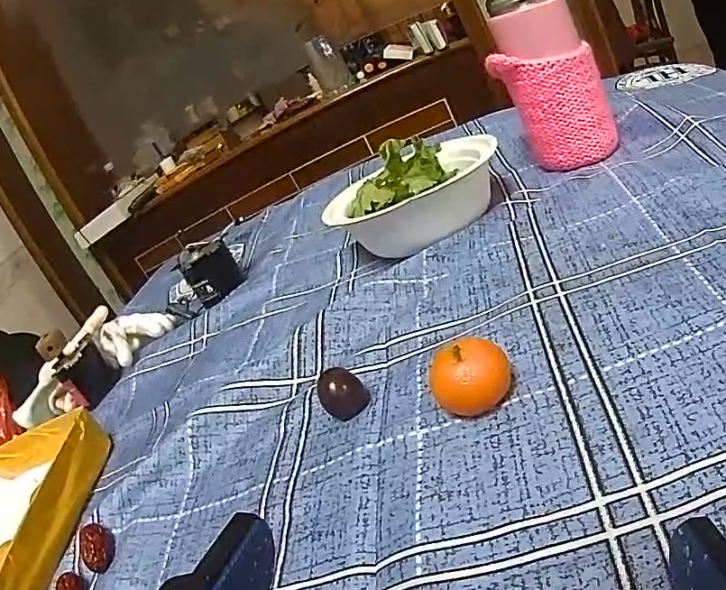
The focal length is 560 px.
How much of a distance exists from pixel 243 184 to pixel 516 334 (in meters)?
1.19

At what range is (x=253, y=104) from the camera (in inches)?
57.64

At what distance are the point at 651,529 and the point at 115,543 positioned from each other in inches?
11.98

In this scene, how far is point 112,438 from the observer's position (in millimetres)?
439

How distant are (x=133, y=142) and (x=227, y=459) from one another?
153.1 centimetres

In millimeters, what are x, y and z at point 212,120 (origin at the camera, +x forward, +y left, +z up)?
(1512, 447, 505)

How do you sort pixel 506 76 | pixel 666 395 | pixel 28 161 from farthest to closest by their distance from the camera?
1. pixel 28 161
2. pixel 506 76
3. pixel 666 395

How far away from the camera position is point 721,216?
27.7 centimetres

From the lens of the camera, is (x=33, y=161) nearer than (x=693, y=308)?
No

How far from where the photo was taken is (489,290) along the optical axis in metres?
0.34

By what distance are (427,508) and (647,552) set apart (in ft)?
0.30

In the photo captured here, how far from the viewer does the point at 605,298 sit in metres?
0.27

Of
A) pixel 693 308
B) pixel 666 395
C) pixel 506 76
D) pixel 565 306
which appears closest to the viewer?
pixel 666 395

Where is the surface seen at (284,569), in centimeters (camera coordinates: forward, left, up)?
(22.1, 3.9, -11.8)

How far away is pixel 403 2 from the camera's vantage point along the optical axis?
1.26 meters

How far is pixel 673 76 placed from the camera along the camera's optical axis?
530 millimetres

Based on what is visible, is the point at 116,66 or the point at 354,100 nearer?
the point at 354,100

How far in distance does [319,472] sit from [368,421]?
0.121 feet

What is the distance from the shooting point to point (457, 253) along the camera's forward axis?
395mm

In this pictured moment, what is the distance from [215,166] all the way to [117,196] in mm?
444

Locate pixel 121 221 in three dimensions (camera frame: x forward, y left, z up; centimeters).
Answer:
(145.4, 68.7, 21.9)

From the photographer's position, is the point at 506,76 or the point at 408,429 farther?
the point at 506,76

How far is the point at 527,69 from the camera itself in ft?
1.31
